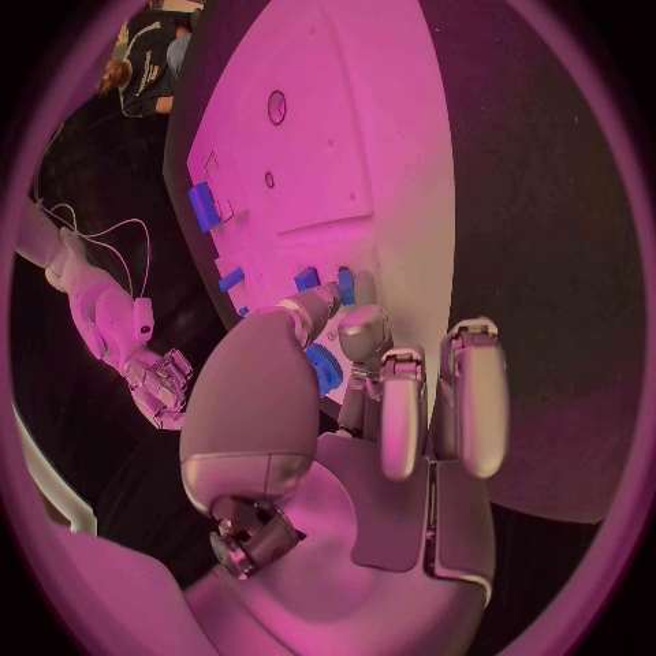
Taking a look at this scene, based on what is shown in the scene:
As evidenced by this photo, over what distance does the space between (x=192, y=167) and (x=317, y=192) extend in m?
0.295

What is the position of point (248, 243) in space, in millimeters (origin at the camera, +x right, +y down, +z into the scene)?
(-114, -94, 232)

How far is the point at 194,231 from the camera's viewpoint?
1.188ft

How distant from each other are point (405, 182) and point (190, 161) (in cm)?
35.9

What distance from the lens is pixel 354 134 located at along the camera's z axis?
8.9 cm

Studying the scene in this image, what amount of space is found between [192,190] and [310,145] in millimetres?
227

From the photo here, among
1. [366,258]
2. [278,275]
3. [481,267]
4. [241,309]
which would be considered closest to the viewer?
[481,267]

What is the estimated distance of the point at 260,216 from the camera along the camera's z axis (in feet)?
0.609

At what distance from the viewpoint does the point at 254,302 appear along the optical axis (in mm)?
295

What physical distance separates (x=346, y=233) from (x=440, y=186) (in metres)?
0.073

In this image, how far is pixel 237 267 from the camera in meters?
0.274

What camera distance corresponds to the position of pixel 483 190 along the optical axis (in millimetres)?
69

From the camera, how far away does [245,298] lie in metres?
0.313

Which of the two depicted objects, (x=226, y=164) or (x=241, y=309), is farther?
(x=241, y=309)

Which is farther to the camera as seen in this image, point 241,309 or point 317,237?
point 241,309

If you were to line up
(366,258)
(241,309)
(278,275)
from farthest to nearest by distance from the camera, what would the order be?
(241,309) > (278,275) > (366,258)

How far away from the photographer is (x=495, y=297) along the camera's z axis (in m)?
0.091

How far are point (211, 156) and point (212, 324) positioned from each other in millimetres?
1028

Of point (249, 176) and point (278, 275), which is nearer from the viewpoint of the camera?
point (249, 176)

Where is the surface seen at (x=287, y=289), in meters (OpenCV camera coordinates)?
(-0.052, -0.038, 0.218)

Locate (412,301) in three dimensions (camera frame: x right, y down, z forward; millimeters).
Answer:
(61, -17, 132)

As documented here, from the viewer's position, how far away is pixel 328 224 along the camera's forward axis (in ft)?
0.465

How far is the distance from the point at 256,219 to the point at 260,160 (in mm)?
63
